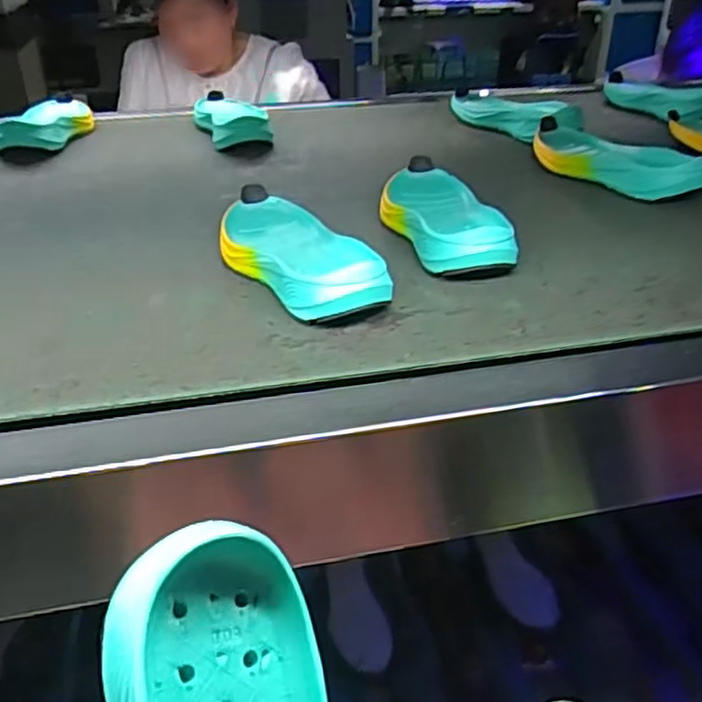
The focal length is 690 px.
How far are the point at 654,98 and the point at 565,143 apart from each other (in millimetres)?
245

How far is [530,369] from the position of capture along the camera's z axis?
0.414 m

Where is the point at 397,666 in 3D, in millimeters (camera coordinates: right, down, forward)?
(53, 358, 784)

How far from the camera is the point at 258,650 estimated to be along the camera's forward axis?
257mm

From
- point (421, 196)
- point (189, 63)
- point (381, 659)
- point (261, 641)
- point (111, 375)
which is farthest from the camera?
point (189, 63)

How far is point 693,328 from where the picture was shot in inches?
18.29

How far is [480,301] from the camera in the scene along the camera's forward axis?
49.9 centimetres

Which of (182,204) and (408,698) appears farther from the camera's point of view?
(408,698)

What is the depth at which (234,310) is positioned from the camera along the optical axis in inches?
19.14

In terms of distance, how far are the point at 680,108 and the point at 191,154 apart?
0.639m

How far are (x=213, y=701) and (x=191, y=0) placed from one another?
1.427 meters

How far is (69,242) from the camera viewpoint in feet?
1.947

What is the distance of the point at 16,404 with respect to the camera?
0.395 m

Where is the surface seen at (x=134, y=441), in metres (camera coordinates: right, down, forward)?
(-0.113, 0.047, 0.359)

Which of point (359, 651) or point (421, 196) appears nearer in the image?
point (421, 196)

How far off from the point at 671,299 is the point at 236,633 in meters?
0.395

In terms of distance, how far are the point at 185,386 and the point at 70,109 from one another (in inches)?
28.57

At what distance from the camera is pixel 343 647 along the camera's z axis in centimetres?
76.8

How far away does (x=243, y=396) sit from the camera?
40.8 centimetres

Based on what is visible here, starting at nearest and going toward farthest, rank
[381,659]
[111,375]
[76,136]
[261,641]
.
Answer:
[261,641] < [111,375] < [381,659] < [76,136]

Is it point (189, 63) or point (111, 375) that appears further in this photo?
point (189, 63)

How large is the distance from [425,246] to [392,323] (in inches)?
4.07

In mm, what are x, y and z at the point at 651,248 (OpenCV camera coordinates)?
(265, -90, 611)
